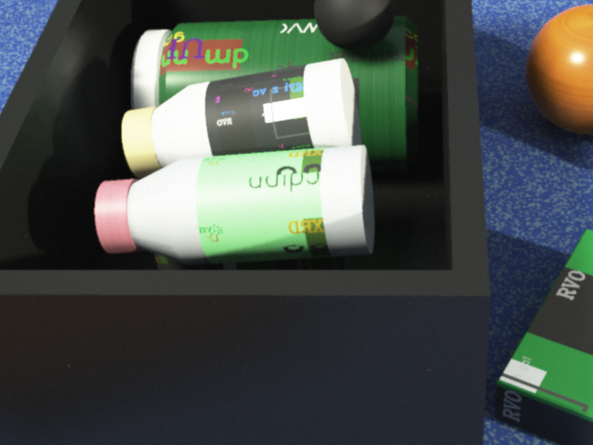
Under 0.2 metres from the camera, point (571, 420)? no
The bottle near (246, 117) vs point (218, 275): is the first one farther from the camera? yes
The ball near (355, 9) from the bottle near (246, 117), distance? Measure in metres. A rough figure will do. About 0.10 metres.
Range to the ball near (355, 9)? Measure in metres. A rough figure will do. The camera is 0.49 metres from the ball near (355, 9).
